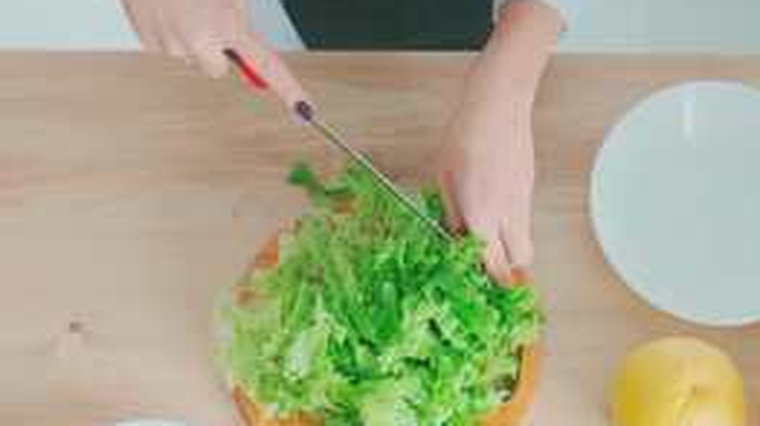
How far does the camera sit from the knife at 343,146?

1.16 meters

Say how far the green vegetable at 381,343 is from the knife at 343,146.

0.14 meters

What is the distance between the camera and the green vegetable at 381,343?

1.19 meters

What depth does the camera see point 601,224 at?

1.31 meters

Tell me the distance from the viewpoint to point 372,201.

1.25 meters

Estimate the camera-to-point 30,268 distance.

1.33 meters

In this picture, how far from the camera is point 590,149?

1.34 meters

